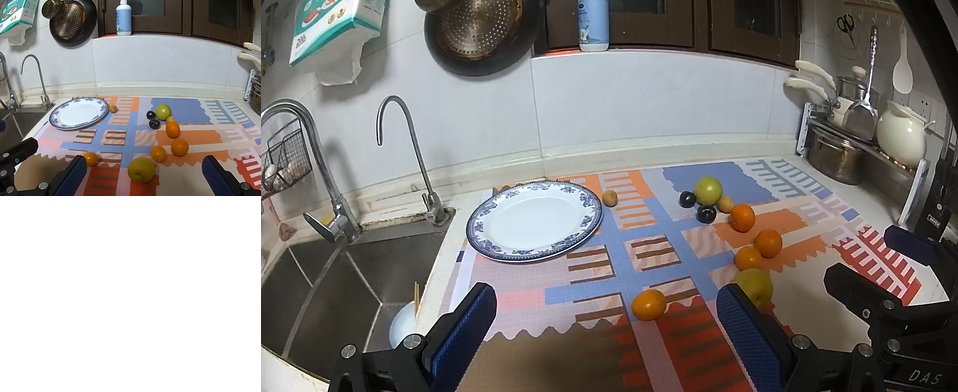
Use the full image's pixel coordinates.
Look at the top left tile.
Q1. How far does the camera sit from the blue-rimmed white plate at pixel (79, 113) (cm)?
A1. 45.7cm.

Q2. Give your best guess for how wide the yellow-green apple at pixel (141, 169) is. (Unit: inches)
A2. 1.9in.

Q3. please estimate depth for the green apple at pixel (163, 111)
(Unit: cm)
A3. 40.1cm.

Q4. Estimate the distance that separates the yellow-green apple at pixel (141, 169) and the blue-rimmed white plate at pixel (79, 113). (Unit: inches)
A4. 13.4in.

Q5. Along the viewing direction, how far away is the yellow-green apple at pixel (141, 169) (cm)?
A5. 22.4cm.

